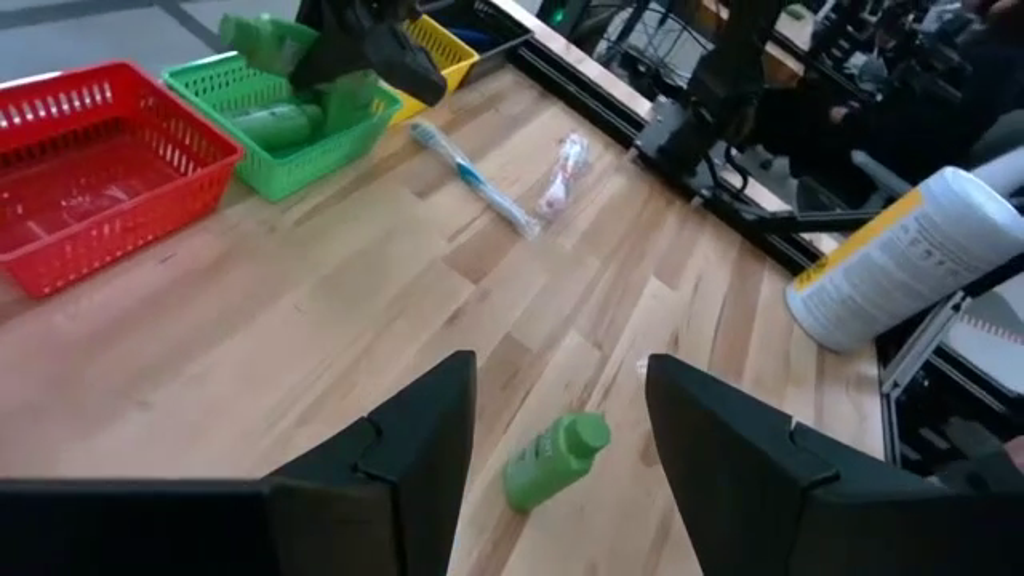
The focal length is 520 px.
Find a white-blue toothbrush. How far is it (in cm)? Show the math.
Position in the image: (424, 130)
Endpoints: (413, 122), (537, 233)
Span in the image = √((537 − 413)² + (233 − 122)²) = 166 px
Physical span ≈ 17.1 cm
Distance from the camera = focal length × physical span ÷ span in the image = 520 × 17.1 ÷ 166 = 53.6 cm
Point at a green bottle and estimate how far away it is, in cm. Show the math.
Position in the image: (552, 463)
Endpoints: (536, 437), (574, 481)
Span in the image = √((574 − 536)² + (481 − 437)²) = 58 px
Physical span ≈ 3.4 cm
Distance from the camera = focal length × physical span ÷ span in the image = 520 × 3.4 ÷ 58 = 30.5 cm
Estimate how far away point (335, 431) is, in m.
0.33
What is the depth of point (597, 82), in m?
0.80
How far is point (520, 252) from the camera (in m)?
0.50
